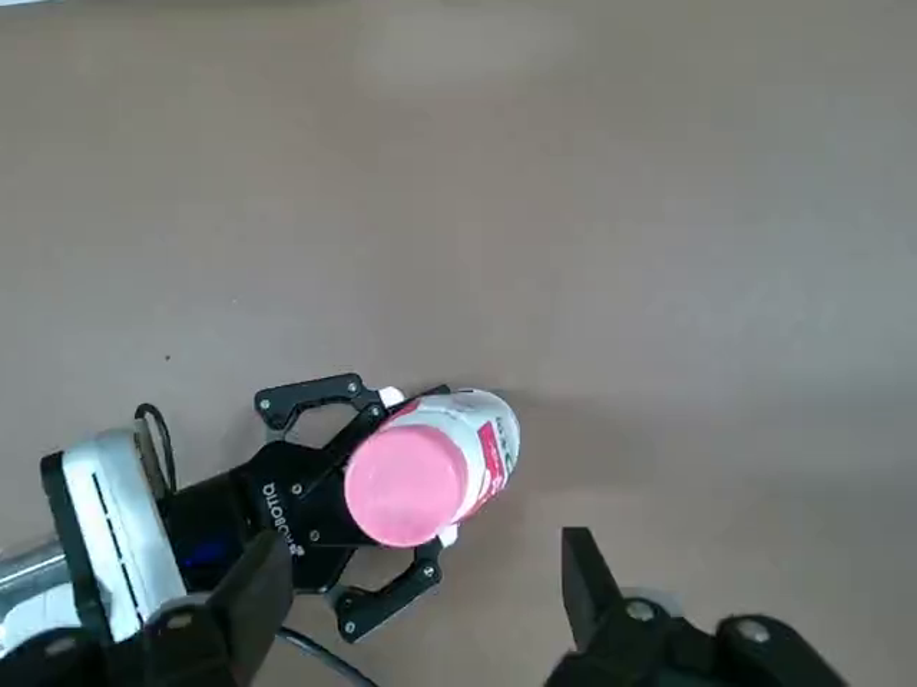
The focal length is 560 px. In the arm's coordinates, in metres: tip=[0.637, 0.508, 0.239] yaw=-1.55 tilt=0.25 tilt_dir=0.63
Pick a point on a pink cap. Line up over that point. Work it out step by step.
Pink cap: at (406, 480)
Spot straight below the gripper: (447, 517)
Offset right in the image ~ -0.013 m
Offset up in the image ~ 0.012 m
Image right, in the arm's axes = (cos(yaw), sin(yaw)) = (cos(-1.55), sin(-1.55)) = (0.021, -1.000)
Image up, in the arm's axes = (-sin(yaw), cos(yaw)) = (1.000, 0.021)
Move = offset right * image right + offset up * image up = -0.013 * (0.021, -1.000) + 0.012 * (1.000, 0.021) = (0.012, 0.013) m
Goal = tip + move = (0.637, 0.508) + (0.012, 0.013) = (0.649, 0.521) m
Distance to move = sqrt(0.012**2 + 0.013**2) = 0.018 m
Lined up before the move (within 0.02 m)? 0.018 < 0.02, so yes
